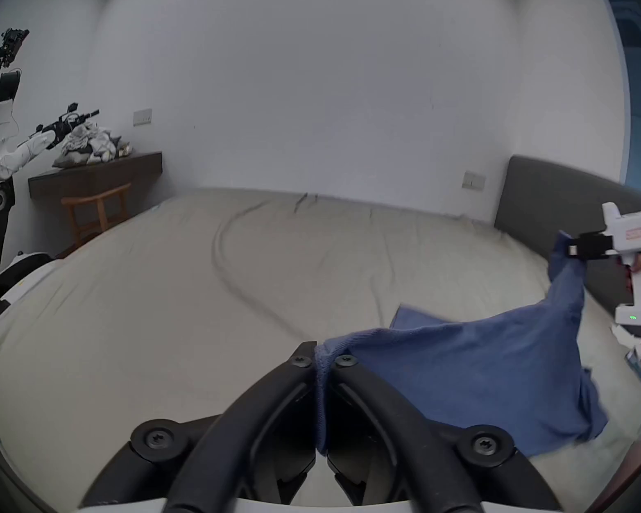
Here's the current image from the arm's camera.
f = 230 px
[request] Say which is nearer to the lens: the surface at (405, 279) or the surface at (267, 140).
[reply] The surface at (405, 279) is in front.
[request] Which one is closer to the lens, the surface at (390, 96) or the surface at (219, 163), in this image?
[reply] The surface at (390, 96) is the nearer one.
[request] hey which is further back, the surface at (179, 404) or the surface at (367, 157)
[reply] Looks like the surface at (367, 157).
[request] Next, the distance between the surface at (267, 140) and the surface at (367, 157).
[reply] Approximately 562 millimeters.
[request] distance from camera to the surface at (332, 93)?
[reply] Its depth is about 1027 millimeters.
